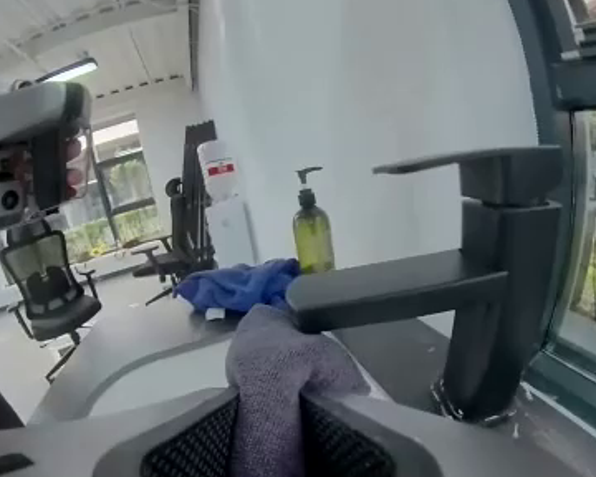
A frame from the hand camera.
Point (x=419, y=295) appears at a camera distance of 11 centimeters.
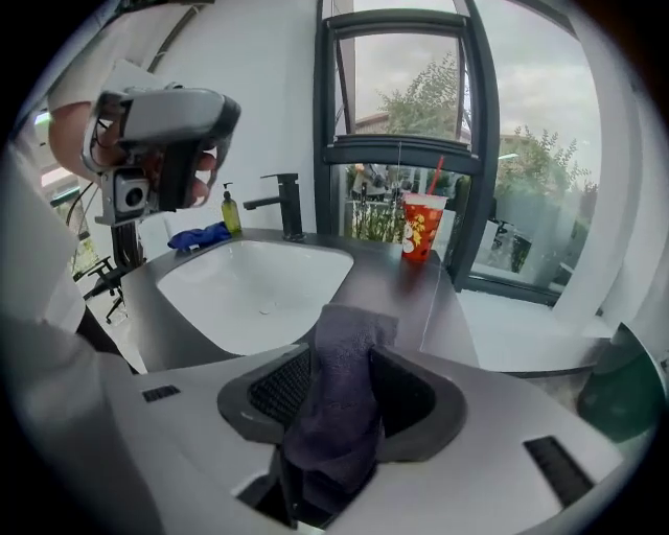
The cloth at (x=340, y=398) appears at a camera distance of 9 centimeters.
